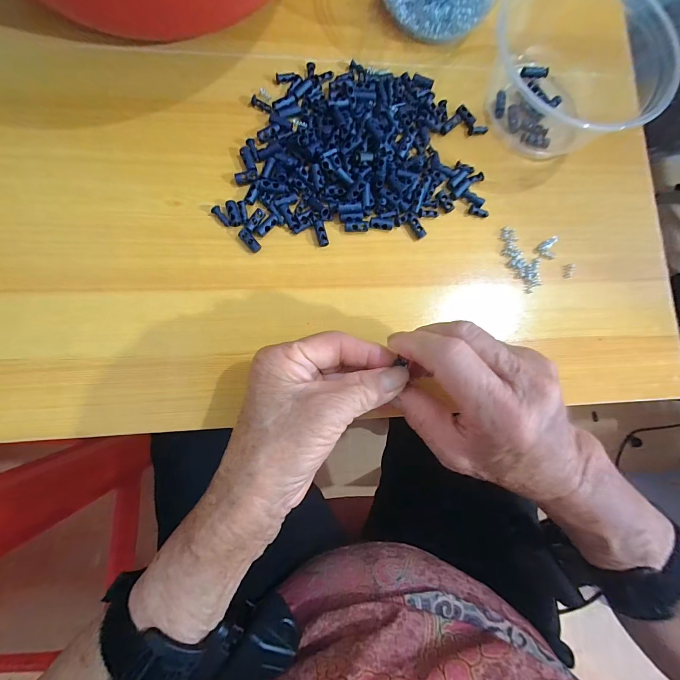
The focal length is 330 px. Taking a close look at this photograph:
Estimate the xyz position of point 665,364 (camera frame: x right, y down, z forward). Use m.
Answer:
(0.276, 0.020, 0.280)

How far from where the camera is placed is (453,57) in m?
0.291

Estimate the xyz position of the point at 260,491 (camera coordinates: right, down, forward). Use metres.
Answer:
(-0.038, 0.073, 0.159)

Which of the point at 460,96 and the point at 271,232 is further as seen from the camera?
the point at 460,96

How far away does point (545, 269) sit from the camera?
276 mm

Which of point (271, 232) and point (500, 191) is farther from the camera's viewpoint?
point (500, 191)

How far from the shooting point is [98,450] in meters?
0.504

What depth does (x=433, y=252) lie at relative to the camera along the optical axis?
269 mm

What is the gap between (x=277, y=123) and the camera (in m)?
0.261

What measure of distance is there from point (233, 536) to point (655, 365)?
0.349 m

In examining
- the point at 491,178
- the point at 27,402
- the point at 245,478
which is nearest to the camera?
the point at 245,478

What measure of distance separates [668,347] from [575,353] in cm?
8.8

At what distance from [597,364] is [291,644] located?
300 millimetres

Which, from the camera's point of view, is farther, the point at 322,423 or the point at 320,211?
the point at 320,211

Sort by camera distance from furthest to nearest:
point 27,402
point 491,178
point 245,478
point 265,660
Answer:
1. point 491,178
2. point 27,402
3. point 265,660
4. point 245,478

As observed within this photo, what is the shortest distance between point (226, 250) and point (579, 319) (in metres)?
0.292

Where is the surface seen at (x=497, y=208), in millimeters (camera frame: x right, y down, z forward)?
(133, -111, 280)

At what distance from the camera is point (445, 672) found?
0.623ft

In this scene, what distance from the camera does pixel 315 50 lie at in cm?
27.6

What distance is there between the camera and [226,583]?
0.173 meters

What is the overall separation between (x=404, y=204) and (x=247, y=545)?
0.252m

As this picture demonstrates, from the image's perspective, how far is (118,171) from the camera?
0.245 meters

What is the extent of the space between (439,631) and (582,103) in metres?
0.442
